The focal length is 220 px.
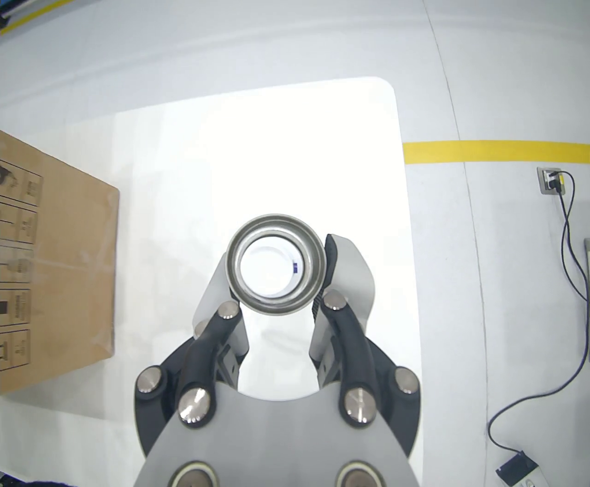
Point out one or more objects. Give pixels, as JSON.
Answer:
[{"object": "shiny metal ring", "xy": [276, 308]}]

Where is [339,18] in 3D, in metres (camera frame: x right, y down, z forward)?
(0.265, -1.179, 1.049)

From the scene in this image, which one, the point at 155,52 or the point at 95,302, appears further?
the point at 155,52

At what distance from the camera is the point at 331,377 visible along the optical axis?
0.076 metres

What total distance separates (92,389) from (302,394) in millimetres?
279

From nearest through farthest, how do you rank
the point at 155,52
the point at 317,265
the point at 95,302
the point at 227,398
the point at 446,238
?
the point at 227,398, the point at 317,265, the point at 95,302, the point at 446,238, the point at 155,52

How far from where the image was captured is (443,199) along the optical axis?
0.835 m

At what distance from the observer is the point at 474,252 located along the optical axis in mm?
795

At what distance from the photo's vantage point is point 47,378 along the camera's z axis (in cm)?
21.1

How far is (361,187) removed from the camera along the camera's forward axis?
0.899ft

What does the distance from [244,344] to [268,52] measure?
137.8 cm

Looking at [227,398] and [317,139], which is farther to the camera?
[317,139]

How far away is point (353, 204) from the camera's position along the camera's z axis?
27.3 centimetres

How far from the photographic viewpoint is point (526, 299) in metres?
0.750

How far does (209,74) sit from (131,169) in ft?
3.413

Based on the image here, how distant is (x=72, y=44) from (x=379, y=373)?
2.110 m

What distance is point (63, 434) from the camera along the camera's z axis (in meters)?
0.280

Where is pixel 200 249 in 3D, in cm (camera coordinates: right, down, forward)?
(-11.4, 0.7, 28.8)
